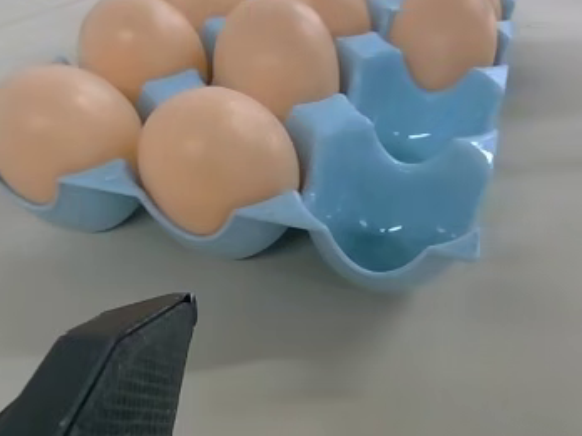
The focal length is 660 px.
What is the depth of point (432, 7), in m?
0.217
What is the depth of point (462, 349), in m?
0.161
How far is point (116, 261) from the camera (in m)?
0.181
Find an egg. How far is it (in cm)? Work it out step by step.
Position in the image: (59, 121)
Endpoints: (32, 67), (78, 171)
Size in the image = √((78 - 32)² + (171 - 67)²) = 114 px
Actual size ≈ 2.9 cm
Depth = focal length · actual size / size in the image = 660 · 2.9 / 114 = 16.8 cm
